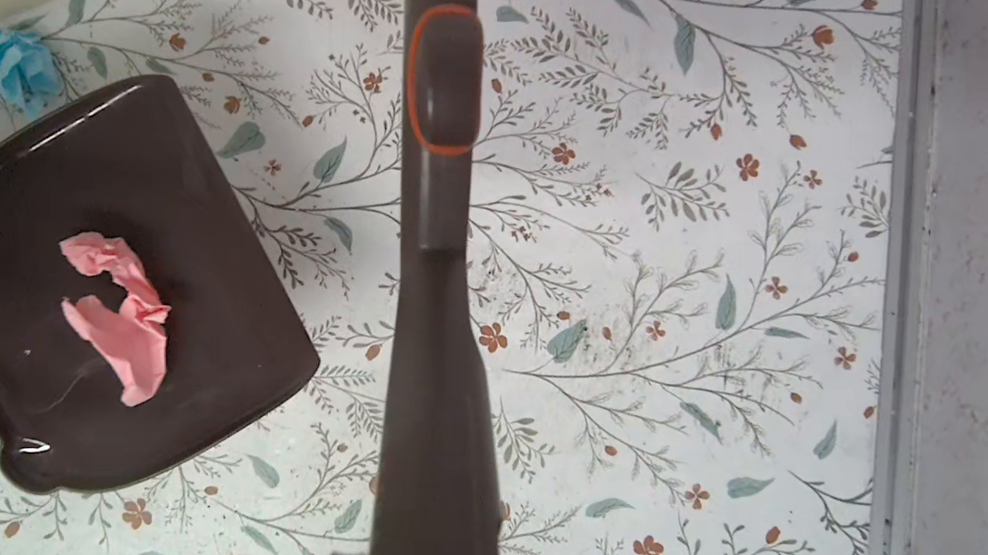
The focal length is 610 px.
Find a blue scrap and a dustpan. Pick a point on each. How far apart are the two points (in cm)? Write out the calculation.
Blue scrap: at (20, 66), depth ≈ 40.0 cm
Dustpan: at (137, 149), depth ≈ 29.7 cm
Difference in the image plane ≈ 14.5 cm
Depth difference = 40.0 - 29.7 = 10.3 cm
Distance = sqrt(difference in the image plane^2 + depth difference^2) = sqrt(14.5^2 + 10.3^2) = 17.8 cm
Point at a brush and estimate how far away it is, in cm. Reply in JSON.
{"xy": [444, 84], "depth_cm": 13.5}
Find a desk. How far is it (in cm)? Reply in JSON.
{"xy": [703, 292], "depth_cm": 41.0}
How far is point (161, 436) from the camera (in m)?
0.285
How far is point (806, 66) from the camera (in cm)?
42.7
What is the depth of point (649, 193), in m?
0.416
